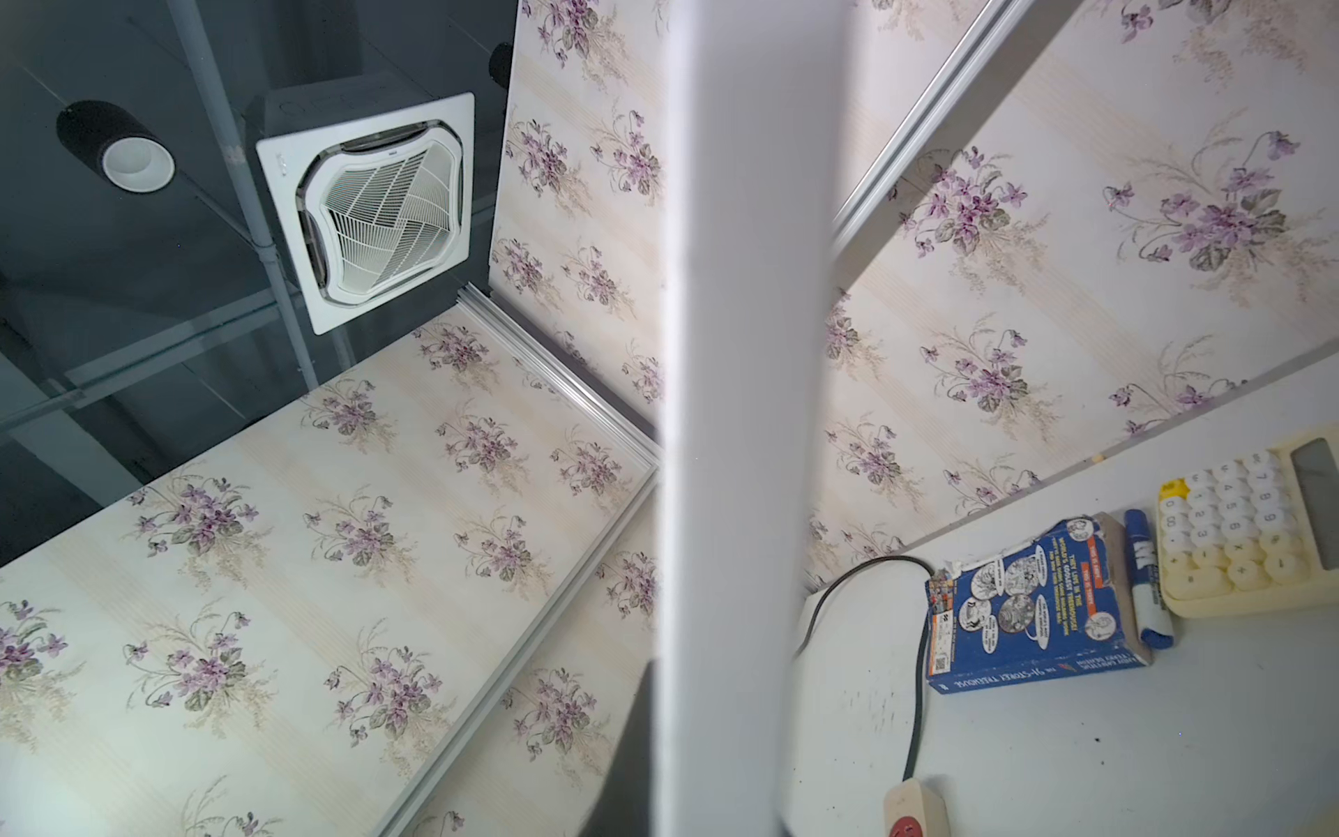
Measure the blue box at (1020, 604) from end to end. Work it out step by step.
Actual size: about 19.3 cm
Edge pixels: (928, 618), (1129, 588)
Size in pixels = sqrt((1129 - 928)^2 + (618 - 588)^2) = 203 px
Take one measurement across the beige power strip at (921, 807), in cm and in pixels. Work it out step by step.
Actual size: about 5.4 cm
Edge pixels: (883, 807), (945, 807)
Size in pixels = 945 - 883 = 62 px
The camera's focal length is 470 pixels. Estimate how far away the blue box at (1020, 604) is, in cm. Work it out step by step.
Distance = focal length * actual size / size in pixels = 470 * 19.3 / 203 = 44.7 cm
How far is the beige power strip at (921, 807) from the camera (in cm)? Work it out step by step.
Distance = focal length * actual size / size in pixels = 470 * 5.4 / 62 = 40.9 cm
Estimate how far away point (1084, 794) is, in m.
0.34
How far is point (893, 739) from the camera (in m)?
0.53
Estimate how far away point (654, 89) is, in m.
0.66
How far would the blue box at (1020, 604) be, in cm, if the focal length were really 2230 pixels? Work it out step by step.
Distance = focal length * actual size / size in pixels = 2230 * 19.3 / 203 = 212.0 cm
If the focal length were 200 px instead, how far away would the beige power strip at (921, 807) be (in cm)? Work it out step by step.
Distance = focal length * actual size / size in pixels = 200 * 5.4 / 62 = 17.4 cm
